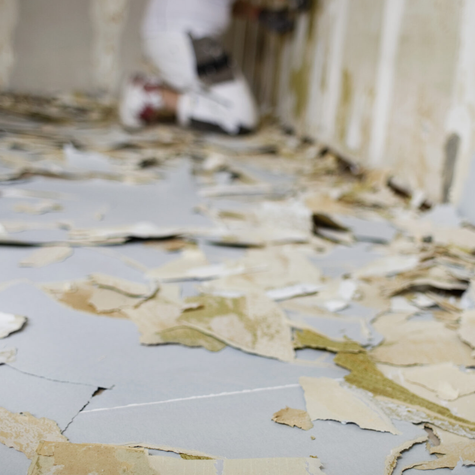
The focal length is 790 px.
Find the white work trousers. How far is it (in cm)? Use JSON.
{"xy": [189, 82], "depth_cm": 312.7}
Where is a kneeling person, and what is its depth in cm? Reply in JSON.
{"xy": [204, 11], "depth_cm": 311.1}
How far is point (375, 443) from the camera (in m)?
1.27
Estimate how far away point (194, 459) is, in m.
1.22
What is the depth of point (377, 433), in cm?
128.8
